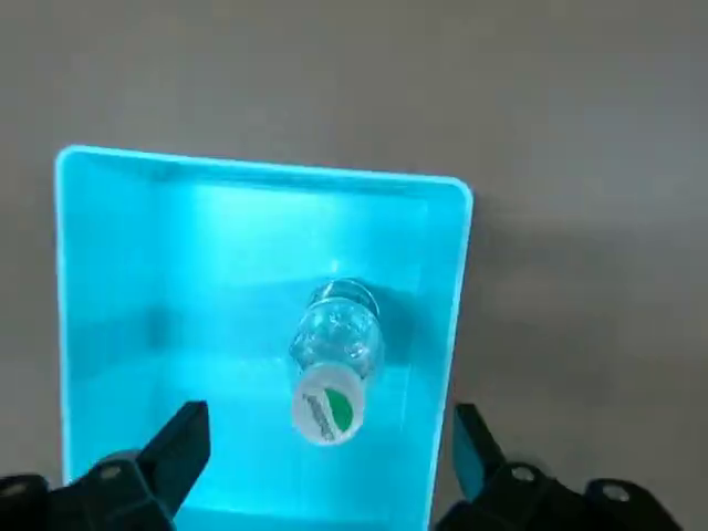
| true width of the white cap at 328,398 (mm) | 30 |
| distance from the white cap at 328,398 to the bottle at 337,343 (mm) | 53 |
